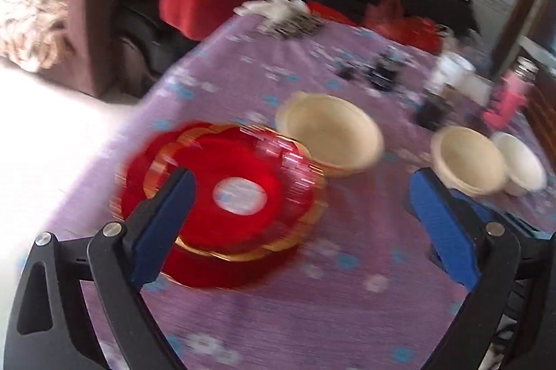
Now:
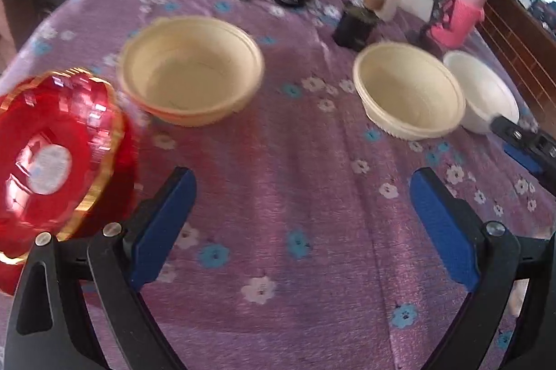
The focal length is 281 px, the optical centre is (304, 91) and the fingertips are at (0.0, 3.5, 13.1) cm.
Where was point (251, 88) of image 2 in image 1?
[376, 156]
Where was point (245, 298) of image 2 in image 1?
[366, 288]
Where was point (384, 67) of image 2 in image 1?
[453, 144]
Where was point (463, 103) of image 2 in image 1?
[505, 172]
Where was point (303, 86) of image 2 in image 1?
[397, 154]
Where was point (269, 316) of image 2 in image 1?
[380, 300]
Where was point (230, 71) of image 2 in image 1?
[355, 141]
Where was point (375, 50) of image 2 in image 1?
[449, 133]
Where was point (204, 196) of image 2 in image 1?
[340, 223]
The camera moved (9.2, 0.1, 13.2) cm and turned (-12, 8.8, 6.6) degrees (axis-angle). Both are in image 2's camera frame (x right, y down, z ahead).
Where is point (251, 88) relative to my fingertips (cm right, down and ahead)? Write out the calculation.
Same point in image 1: (376, 156)
Lens distortion: too large to triangulate
Depth by eye ≈ 24.8 cm
Right of the camera = (x - centre x) × depth / focal length = (251 - 304) × 24.8 / 281 = -4.7 cm
Down from the camera = (y - centre y) × depth / focal length = (88 - 91) × 24.8 / 281 = -0.3 cm
From the fingertips = (right, down, depth) - fingertips = (-4.7, -0.3, 24.8) - (0.0, 3.5, 13.1) = (-4.7, -3.8, 11.7) cm
Would the fingertips close on that exact spot? no
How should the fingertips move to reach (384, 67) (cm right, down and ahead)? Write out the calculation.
Same point in image 1: (453, 144)
Lens distortion: too large to triangulate
Depth by eye ≈ 36.2 cm
Right of the camera ≈ 10.7 cm
Down from the camera ≈ -3.2 cm
From the fingertips = (right, down, depth) - fingertips = (10.7, -3.2, 36.2) - (0.0, 3.5, 13.1) = (10.7, -6.7, 23.1) cm
Would the fingertips close on that exact spot? no
